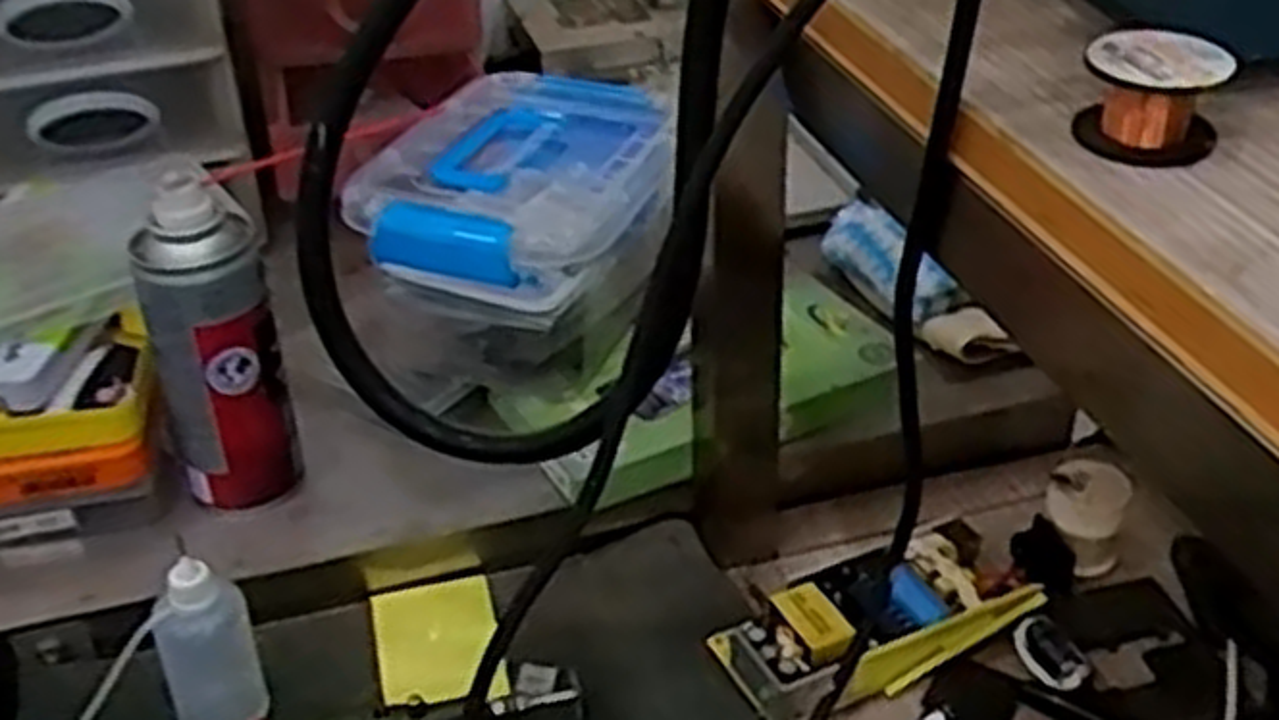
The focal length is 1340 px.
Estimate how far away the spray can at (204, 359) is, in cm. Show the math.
Edges: (173, 171), (256, 506)
True size ≈ 15.1 cm
Apparent size = √((256 − 173)² + (506 − 171)²) = 345 px
Depth = focal length × true size ÷ apparent size = 1340 × 15.1 ÷ 345 = 58.6 cm
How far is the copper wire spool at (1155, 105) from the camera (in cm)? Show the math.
Edges: (1084, 64), (1241, 64)
True size ≈ 3.4 cm
Apparent size = 1241 − 1084 = 157 px
Depth = focal length × true size ÷ apparent size = 1340 × 3.4 ÷ 157 = 29.0 cm
